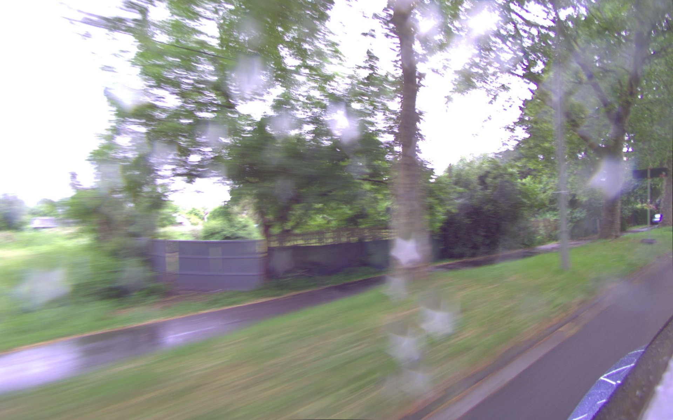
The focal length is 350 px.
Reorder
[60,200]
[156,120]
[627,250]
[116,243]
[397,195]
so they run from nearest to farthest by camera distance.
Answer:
[397,195]
[627,250]
[60,200]
[156,120]
[116,243]

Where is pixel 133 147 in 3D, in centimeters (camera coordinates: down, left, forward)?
(-182, 637, 1114)

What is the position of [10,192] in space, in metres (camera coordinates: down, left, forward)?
(-1.08, 26.23, 28.37)

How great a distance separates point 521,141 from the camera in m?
17.0

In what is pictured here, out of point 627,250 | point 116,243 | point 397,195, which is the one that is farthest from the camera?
point 116,243

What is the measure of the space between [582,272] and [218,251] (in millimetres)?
10944

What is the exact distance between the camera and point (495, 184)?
1711cm

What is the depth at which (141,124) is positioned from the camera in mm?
11385

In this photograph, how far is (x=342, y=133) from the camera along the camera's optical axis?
11.7 metres

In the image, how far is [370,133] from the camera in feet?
40.9

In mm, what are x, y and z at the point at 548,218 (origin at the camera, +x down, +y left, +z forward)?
(951, -17085, 27456)

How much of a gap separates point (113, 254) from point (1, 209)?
933 inches

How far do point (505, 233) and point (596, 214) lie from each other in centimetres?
1877

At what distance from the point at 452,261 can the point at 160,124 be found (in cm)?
1351

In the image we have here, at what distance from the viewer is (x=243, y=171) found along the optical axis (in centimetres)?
1161

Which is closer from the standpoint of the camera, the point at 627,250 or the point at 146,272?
the point at 627,250

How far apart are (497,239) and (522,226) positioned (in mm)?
4226

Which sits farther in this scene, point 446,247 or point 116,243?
point 446,247

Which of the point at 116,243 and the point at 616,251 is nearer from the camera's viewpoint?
the point at 616,251

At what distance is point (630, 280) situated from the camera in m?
7.02

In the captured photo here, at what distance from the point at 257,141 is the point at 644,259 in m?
11.0

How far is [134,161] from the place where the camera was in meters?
10.9

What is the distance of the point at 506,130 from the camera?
590 inches
